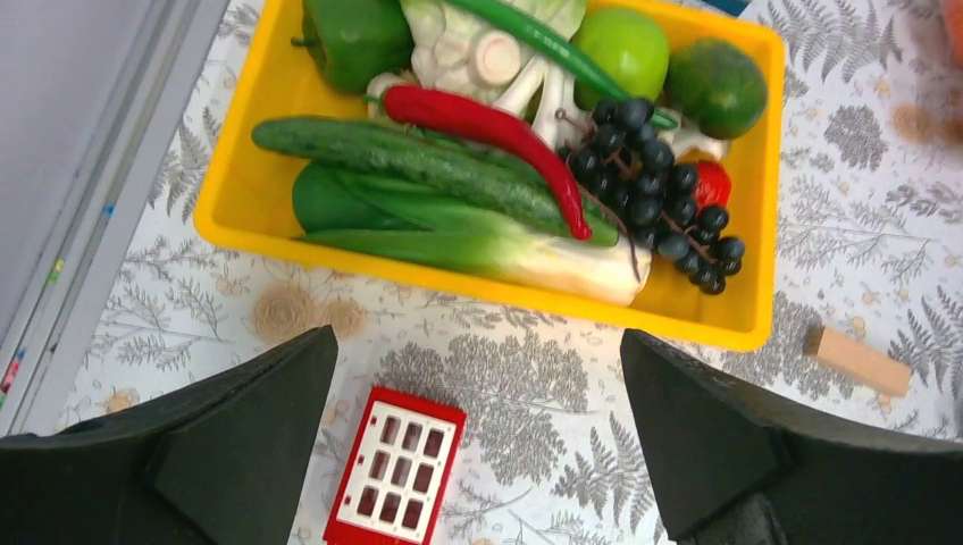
Question: Should a hand pushing the cucumber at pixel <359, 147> toward the gripper rest on its left side, camera's view?
Answer: yes

Question: Does nudging the small wooden block at pixel <834, 349> toward the right edge of the picture mean closing in on the red chilli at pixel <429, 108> sideways?
Answer: no

Question: Which side of the small wooden block at pixel <834, 349>, right or left, should a spoon go if it must sit between the small wooden block at pixel <834, 349> and the cucumber in the picture?
Answer: left

Question: With a gradient filter shading the lower part of the frame, which of the small wooden block at pixel <834, 349> or the cucumber receives heavier shading?
Answer: the small wooden block

Question: Scanning the photo from top to bottom, do you reach the small wooden block at pixel <834, 349> after the cucumber?
Answer: yes

